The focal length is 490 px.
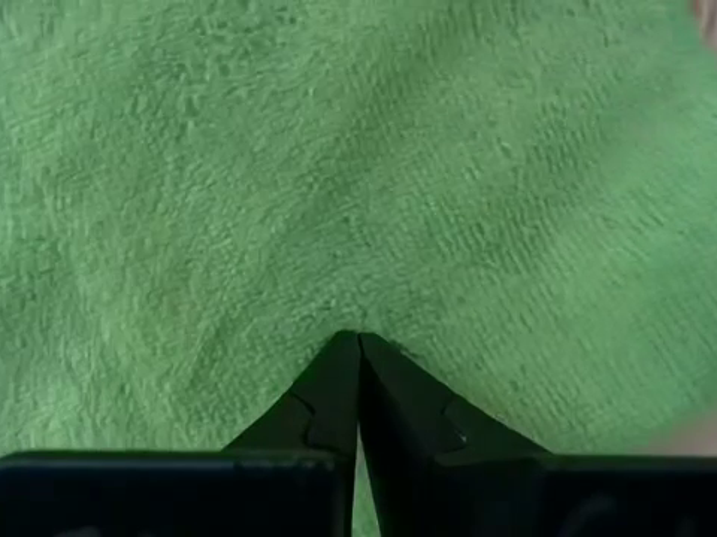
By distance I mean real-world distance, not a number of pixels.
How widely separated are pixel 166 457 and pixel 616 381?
9.7cm

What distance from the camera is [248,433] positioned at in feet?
0.20

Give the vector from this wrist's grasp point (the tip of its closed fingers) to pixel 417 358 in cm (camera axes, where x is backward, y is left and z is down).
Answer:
(0.8, -1.1, -0.1)

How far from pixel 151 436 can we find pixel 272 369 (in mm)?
28

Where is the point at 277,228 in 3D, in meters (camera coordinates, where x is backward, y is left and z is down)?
(-0.097, 0.017, -0.008)

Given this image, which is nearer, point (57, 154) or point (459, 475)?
point (459, 475)

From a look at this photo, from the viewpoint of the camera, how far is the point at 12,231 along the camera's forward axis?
0.09 meters

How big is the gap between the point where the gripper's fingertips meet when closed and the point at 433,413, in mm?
41

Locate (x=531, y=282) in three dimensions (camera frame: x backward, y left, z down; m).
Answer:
(-0.102, -0.035, 0.003)

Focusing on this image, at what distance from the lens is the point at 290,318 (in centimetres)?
9.9

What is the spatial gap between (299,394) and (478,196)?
0.178 feet

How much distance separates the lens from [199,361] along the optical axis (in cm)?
9.6

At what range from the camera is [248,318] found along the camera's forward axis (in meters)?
0.10

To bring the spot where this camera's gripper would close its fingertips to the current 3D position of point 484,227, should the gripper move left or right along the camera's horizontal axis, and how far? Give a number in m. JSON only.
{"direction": "right", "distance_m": 0.024}

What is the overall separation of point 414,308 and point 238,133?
0.05 meters

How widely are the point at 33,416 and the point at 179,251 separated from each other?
1.80 inches

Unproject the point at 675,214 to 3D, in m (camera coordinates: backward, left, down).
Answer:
(-0.103, -0.064, -0.011)

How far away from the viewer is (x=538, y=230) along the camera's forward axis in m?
0.10

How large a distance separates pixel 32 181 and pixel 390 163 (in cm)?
7.2

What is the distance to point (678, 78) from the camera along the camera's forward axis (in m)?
0.10

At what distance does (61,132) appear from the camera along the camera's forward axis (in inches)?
3.56

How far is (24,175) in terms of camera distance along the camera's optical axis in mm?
90

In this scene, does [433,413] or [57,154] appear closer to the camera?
[433,413]
